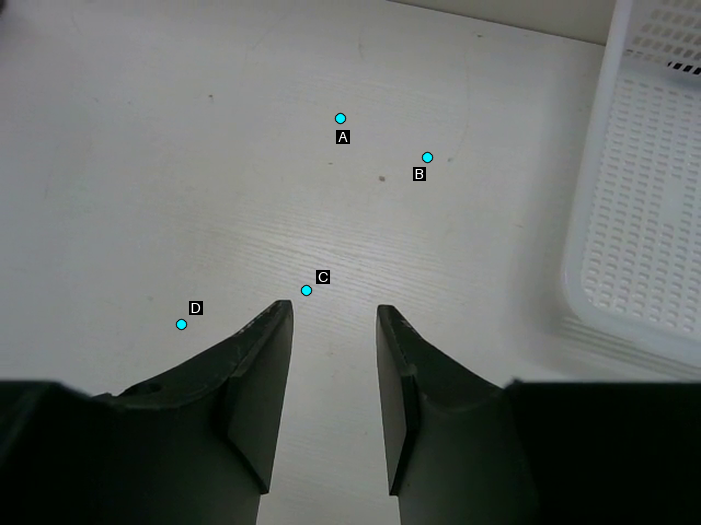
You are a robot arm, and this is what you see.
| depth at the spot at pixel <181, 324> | 40.7 centimetres |
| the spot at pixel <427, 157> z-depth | 44.1 centimetres |
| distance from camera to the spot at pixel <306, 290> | 41.3 centimetres |
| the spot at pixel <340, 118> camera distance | 45.2 centimetres |
